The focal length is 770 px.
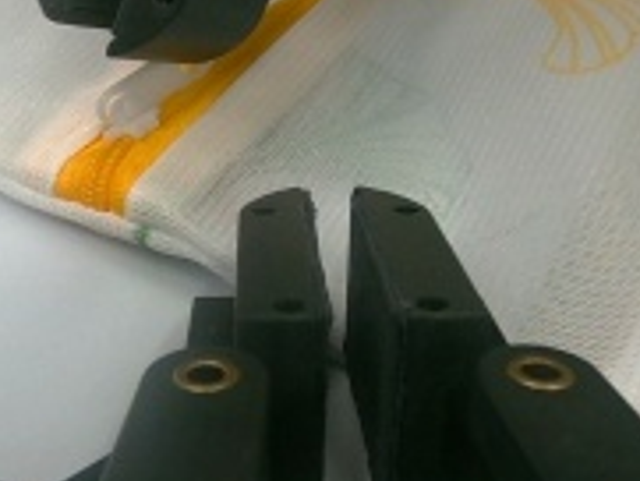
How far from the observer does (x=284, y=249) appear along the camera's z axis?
3.04 inches

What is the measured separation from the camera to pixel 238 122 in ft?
0.40

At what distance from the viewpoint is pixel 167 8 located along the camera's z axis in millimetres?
98

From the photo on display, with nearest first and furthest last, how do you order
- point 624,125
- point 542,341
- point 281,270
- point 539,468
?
point 539,468
point 281,270
point 542,341
point 624,125

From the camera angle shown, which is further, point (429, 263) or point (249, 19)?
point (249, 19)

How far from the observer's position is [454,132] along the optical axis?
12.7 centimetres

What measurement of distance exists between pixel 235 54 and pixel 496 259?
5.5 centimetres

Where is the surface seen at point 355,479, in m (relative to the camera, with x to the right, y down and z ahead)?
(0.004, 0.029, 0.093)

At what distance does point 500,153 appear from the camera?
128 mm

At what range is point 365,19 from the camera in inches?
5.79

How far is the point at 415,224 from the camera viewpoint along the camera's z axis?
8.4 centimetres

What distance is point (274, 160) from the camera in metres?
0.12

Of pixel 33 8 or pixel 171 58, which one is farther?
pixel 33 8

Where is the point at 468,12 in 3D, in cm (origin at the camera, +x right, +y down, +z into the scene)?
(2.8, -4.3, 14.8)

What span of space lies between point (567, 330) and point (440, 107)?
4.6cm

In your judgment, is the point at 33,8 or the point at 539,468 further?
the point at 33,8

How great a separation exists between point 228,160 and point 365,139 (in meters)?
0.02

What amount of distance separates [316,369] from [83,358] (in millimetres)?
55

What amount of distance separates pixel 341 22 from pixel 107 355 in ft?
0.25

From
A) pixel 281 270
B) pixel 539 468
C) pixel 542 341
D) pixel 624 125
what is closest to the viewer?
pixel 539 468

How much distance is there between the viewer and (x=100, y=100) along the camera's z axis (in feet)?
0.41

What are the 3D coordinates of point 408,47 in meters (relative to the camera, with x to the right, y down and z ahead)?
(0.016, -0.035, 0.144)
